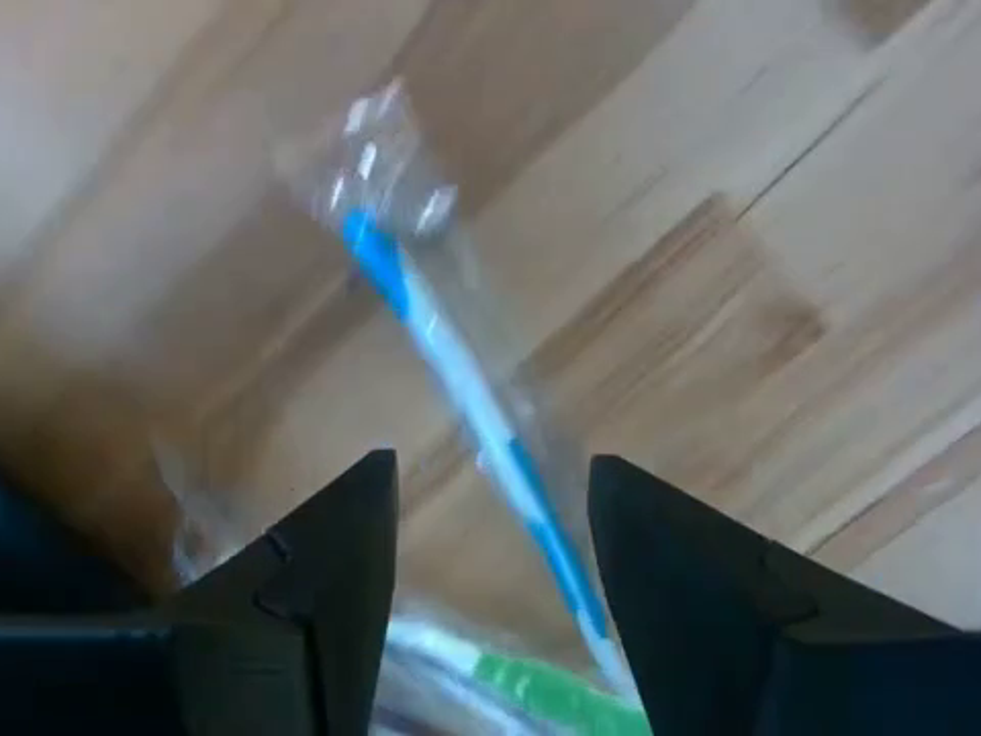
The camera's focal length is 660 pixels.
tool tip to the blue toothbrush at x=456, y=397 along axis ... 2 inches
